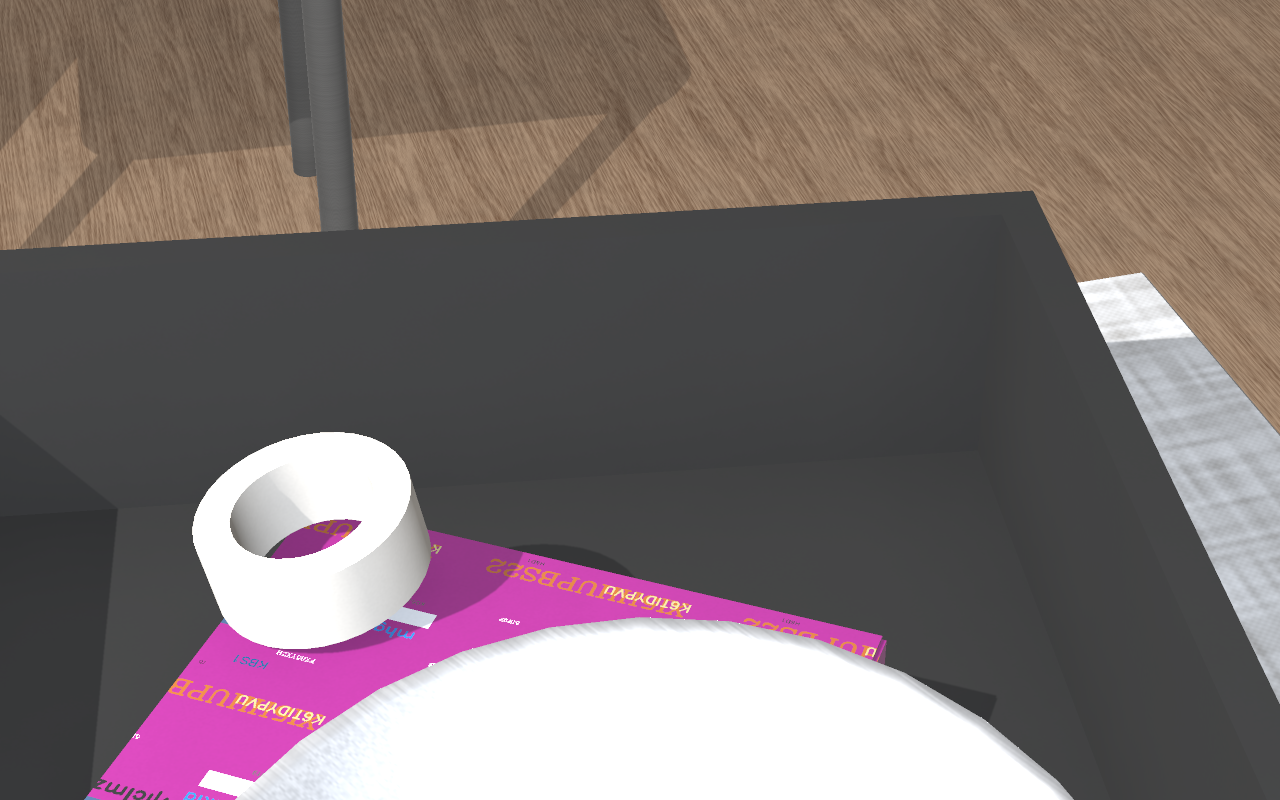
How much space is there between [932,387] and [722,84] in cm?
175.4

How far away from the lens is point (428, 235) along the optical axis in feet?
1.935

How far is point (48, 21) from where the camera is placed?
246.1cm

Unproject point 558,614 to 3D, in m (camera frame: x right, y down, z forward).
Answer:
(-0.018, 0.047, 0.536)

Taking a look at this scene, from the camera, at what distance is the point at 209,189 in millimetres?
2191

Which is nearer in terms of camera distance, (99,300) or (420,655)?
(420,655)

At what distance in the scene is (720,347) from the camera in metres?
0.612

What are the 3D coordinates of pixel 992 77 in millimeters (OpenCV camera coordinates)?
(342, -313, 2367)

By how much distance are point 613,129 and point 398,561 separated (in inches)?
70.21

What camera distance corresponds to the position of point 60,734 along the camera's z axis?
552mm

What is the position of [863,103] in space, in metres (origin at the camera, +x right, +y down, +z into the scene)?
(0.213, -0.282, 2.324)

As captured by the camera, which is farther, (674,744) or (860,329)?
(860,329)

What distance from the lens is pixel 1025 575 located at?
0.598 metres

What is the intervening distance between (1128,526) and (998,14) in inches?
79.91

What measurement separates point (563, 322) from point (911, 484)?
10.1cm

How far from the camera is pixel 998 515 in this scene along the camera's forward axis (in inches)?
24.31

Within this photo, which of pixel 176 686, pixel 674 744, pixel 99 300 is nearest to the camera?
pixel 674 744

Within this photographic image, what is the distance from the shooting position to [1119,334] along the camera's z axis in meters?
0.690

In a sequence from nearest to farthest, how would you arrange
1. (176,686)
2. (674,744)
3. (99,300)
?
(674,744), (176,686), (99,300)

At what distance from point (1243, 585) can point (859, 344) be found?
0.112 metres

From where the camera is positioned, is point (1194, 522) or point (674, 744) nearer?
point (674, 744)

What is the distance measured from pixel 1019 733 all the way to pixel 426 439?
0.168m

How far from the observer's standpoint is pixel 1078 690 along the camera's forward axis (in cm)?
55.6
